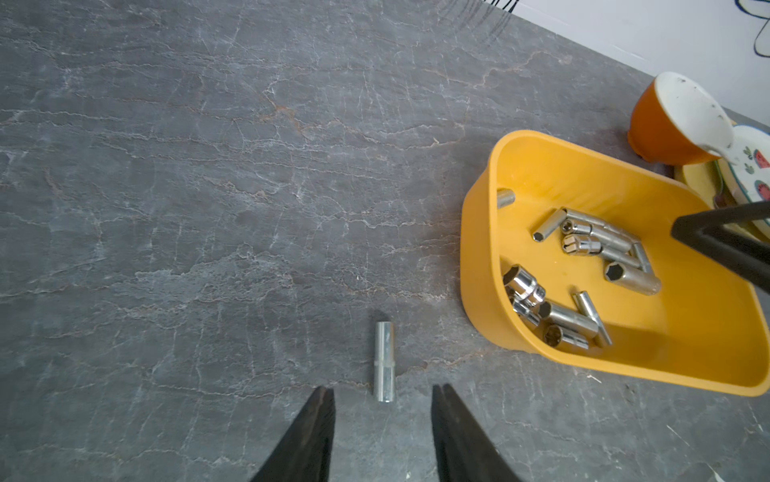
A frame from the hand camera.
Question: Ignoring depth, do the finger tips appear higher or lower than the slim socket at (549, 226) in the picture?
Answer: lower

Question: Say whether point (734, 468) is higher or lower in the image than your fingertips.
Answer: lower

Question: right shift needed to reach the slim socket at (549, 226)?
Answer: yes

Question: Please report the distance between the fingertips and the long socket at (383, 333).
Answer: about 9.5 cm

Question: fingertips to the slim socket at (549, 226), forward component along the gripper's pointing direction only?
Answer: about 17.7 cm

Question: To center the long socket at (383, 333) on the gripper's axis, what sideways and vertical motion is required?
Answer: right: 0.1 cm; down: 5.1 cm

